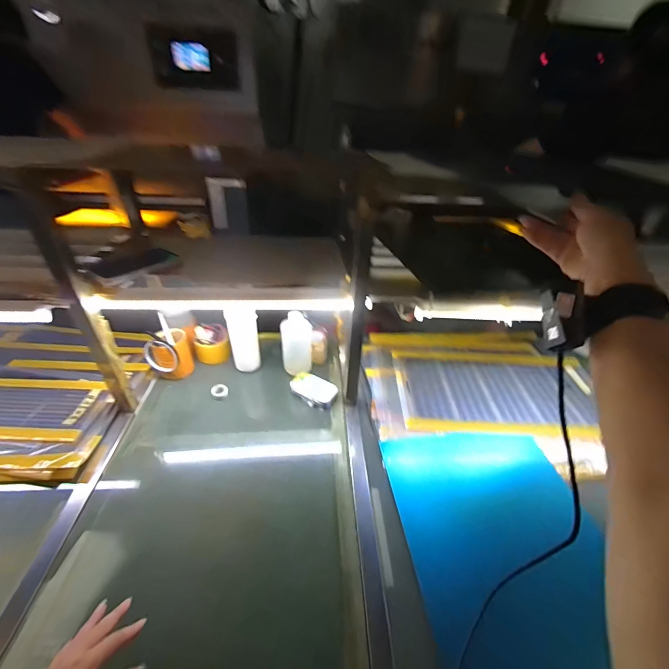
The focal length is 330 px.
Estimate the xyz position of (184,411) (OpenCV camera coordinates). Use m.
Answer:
(-0.327, 0.168, 0.727)

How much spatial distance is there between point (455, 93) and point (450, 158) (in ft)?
1.145

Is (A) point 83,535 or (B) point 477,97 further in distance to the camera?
(B) point 477,97

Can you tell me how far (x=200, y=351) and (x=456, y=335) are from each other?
0.740m

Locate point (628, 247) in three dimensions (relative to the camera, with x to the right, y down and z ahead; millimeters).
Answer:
(295, -87, 334)

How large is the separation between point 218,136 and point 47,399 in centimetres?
161.1

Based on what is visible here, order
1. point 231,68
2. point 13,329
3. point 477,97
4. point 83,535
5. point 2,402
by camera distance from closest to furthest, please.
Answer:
point 83,535 < point 2,402 < point 13,329 < point 231,68 < point 477,97

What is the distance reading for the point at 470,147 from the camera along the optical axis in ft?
6.866

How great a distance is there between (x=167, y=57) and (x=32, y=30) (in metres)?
0.551

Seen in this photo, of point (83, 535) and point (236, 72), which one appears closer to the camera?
point (83, 535)

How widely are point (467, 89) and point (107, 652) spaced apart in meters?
2.605

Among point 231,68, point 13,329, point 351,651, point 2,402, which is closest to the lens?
point 351,651

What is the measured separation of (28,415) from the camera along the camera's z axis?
27.03 inches

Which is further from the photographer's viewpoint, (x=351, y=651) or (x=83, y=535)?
(x=83, y=535)

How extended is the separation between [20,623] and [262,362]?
1.887 feet

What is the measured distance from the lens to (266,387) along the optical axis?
85.9cm

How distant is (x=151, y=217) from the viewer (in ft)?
4.859

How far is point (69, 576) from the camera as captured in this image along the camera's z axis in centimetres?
48.7

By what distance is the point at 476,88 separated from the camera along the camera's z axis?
1.920 m

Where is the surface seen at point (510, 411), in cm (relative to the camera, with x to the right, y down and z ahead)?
(41.8, 18.4, 79.3)

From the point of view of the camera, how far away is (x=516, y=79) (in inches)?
72.48

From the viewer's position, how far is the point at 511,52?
1781 millimetres

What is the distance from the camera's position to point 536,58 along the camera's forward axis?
5.705 ft
